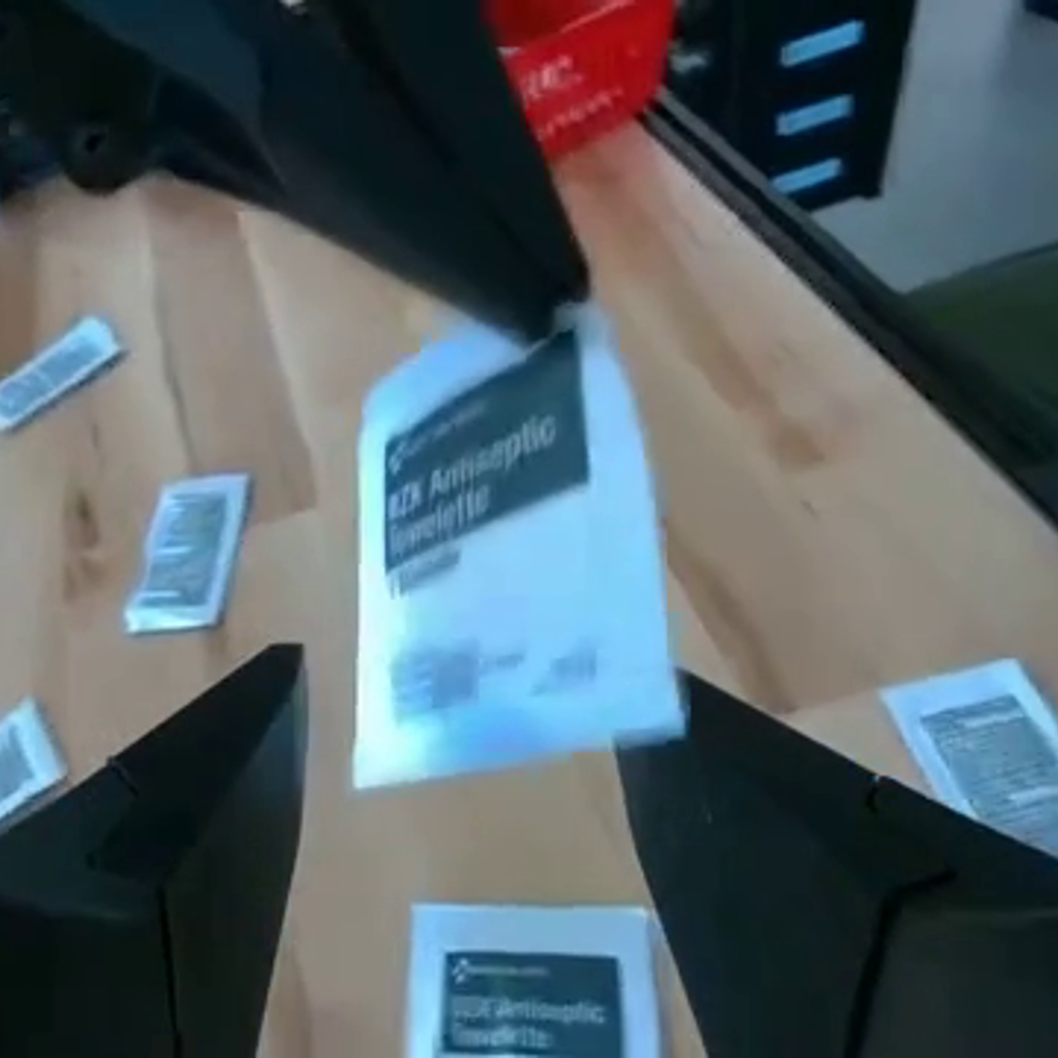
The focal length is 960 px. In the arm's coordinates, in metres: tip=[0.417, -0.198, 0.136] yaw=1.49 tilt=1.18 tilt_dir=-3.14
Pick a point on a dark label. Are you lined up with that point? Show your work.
Dark label: pixel (492, 454)
Going straight down, the gripper lands at: (480, 703)
Error right in the picture ≈ 0.005 m
Error up in the picture ≈ 0.024 m
Picture right, in the arm's axes = (cos(yaw), sin(yaw)) = (cos(1.49), sin(1.49)) = (0.081, 0.997)
Picture up, in the arm's axes = (-sin(yaw), cos(yaw)) = (-0.997, 0.081)
Move = error right × picture right + error up × picture up = 0.005 × (0.081, 0.997) + 0.024 × (-0.997, 0.081) = (-0.024, 0.007) m
New position = tip + move = (0.417, -0.198) + (-0.024, 0.007) = (0.393, -0.191) m
Distance to move = √((-0.024)² + 0.007²) = 0.025 m
Lined up (within 0.02 m)? 0.025 ≥ 0.02, so no
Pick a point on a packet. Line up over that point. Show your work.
Packet: pixel (512, 589)
Going straight down, the gripper lands at: (480, 703)
Error right in the picture ≈ 0.005 m
Error up in the picture ≈ 0.007 m
Picture right, in the arm's axes = (cos(yaw), sin(yaw)) = (cos(1.49), sin(1.49)) = (0.081, 0.997)
Picture up, in the arm's axes = (-sin(yaw), cos(yaw)) = (-0.997, 0.081)
Move = error right × picture right + error up × picture up = 0.005 × (0.081, 0.997) + 0.007 × (-0.997, 0.081) = (-0.007, 0.006) m
New position = tip + move = (0.417, -0.198) + (-0.007, 0.006) = (0.410, -0.192) m
Distance to move = √((-0.007)² + 0.006²) = 0.009 m
Already lined up (within 0.02 m)? 0.009 < 0.02, so yes
